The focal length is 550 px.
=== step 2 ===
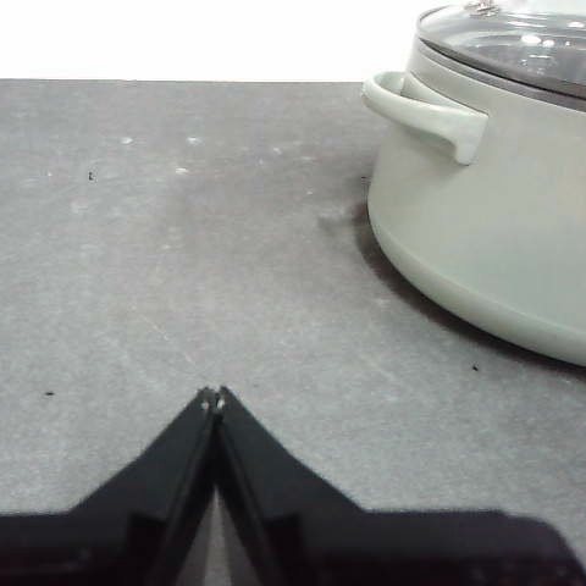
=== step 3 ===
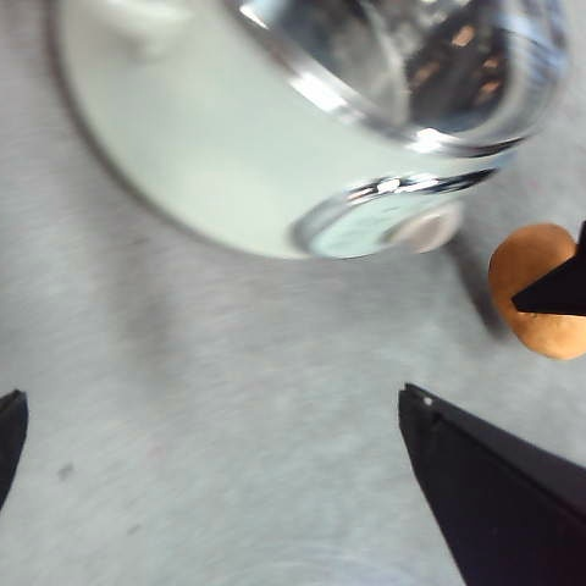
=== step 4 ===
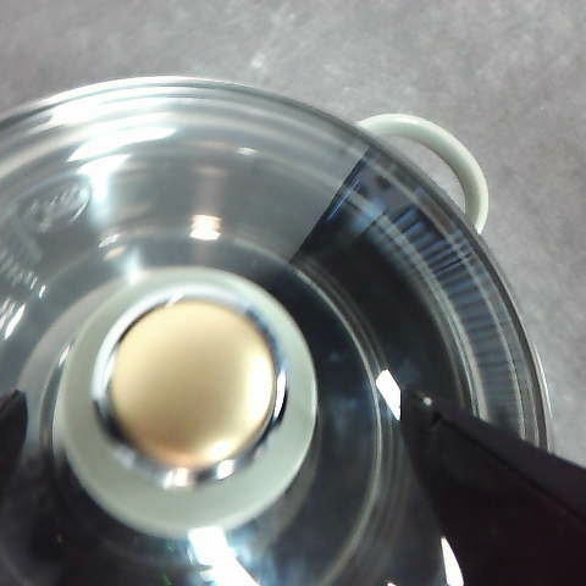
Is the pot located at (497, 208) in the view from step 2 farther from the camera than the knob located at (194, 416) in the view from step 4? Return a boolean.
true

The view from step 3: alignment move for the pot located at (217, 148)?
2 mm to the right, then 47 mm up

